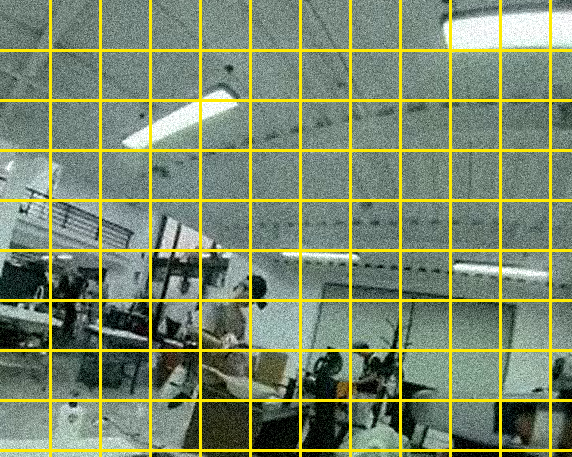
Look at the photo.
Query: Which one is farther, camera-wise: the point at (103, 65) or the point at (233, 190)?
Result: the point at (233, 190)
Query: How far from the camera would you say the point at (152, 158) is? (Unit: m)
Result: 3.20m
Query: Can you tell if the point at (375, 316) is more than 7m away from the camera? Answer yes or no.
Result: no
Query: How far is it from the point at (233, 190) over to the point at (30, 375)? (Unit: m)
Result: 3.32m
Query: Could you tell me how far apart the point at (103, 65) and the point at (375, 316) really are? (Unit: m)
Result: 4.90m
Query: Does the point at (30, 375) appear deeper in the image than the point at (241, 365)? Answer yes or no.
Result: yes
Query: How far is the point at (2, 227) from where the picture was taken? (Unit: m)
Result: 1.99m
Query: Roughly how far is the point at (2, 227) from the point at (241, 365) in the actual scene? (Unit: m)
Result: 2.55m
